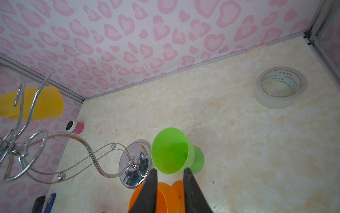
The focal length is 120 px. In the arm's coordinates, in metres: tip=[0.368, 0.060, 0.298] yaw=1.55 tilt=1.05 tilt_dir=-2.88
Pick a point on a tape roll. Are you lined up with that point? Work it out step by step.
Tape roll: at (280, 86)
Where the gripper would land if lowered straight down: (214, 177)
Offset right in the image ≈ 0.223 m
Offset up in the image ≈ 0.215 m
Image right, in the arm's axes = (cos(yaw), sin(yaw)) = (cos(1.55), sin(1.55)) = (0.021, 1.000)
Image up, in the arm's axes = (-sin(yaw), cos(yaw)) = (-1.000, 0.021)
Move = offset right × image right + offset up × image up = 0.223 × (0.021, 1.000) + 0.215 × (-1.000, 0.021) = (-0.210, 0.228) m
Goal = tip + move = (0.368, 0.060) + (-0.210, 0.228) = (0.158, 0.288) m
Length of the move = √((-0.210)² + 0.228²) = 0.310 m
Lined up (within 0.02 m)? 0.310 ≥ 0.02, so no
